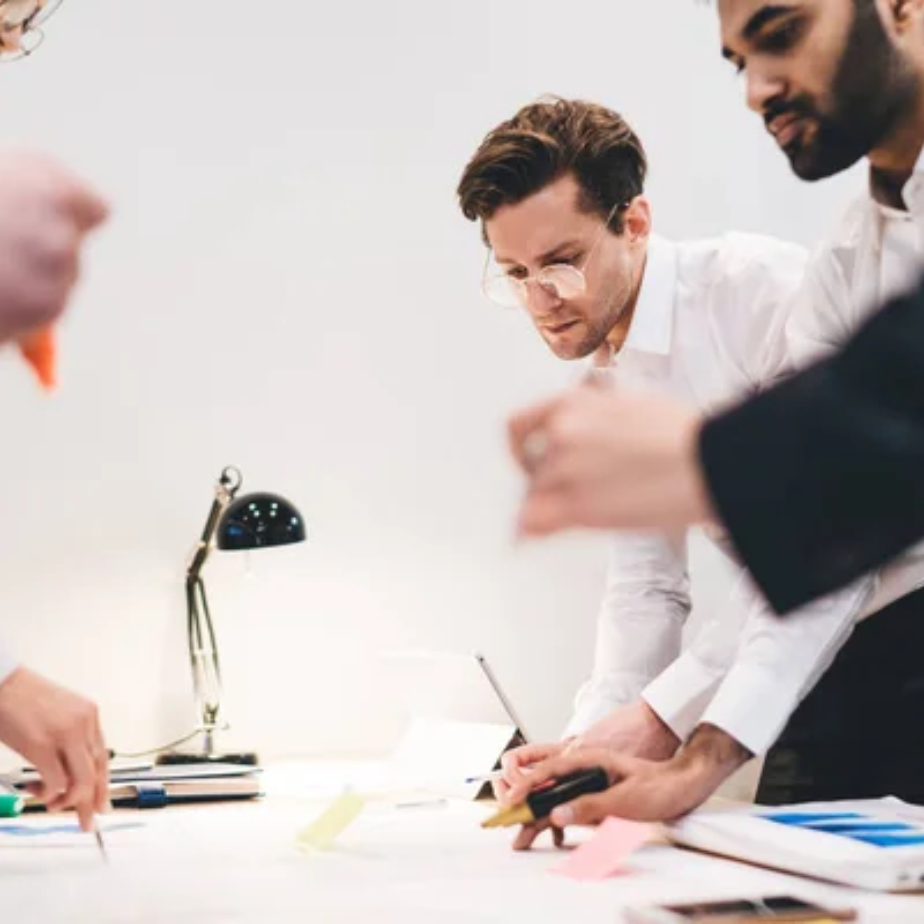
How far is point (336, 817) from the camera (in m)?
1.591
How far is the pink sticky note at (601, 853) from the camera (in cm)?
132.9
